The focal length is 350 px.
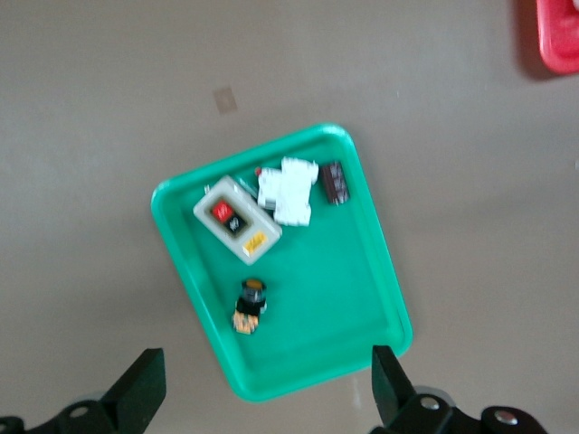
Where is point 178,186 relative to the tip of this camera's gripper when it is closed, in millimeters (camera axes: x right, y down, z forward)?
(-130, -104, 268)

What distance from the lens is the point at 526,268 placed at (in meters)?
0.486

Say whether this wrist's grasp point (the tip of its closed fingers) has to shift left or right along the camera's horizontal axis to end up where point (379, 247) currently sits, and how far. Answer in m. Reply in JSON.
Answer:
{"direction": "right", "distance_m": 0.123}

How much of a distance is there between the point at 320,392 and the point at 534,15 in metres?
0.570

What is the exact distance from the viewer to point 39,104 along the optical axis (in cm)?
42.8

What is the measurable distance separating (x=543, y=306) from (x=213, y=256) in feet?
1.551

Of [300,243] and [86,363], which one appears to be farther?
[86,363]

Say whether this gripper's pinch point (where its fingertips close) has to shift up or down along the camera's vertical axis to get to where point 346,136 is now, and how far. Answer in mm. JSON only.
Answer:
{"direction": "up", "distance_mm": 162}

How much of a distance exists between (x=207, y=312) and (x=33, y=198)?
0.271 m

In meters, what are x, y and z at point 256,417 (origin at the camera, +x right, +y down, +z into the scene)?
(-0.055, 0.299, 0.530)

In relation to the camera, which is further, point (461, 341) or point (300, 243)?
point (461, 341)

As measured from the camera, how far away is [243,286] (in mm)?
455

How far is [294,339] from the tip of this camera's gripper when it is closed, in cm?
35.5

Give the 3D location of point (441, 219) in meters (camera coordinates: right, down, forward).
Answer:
(0.199, -0.002, 0.468)

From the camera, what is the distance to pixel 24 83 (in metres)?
0.423

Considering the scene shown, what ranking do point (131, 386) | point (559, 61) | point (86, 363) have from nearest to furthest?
point (131, 386)
point (559, 61)
point (86, 363)

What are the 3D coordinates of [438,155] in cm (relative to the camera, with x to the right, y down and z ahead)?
(18.8, -8.4, 45.0)

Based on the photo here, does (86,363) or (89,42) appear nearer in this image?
(89,42)

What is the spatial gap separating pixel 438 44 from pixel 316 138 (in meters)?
0.187

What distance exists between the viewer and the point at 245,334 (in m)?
0.498

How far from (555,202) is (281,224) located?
369 mm

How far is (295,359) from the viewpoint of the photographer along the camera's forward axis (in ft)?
1.671

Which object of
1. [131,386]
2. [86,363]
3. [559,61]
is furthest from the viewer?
[86,363]

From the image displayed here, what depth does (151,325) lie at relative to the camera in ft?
1.622

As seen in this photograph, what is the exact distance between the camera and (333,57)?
422mm

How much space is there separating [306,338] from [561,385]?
0.395 meters

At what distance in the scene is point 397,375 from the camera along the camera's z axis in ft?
0.397
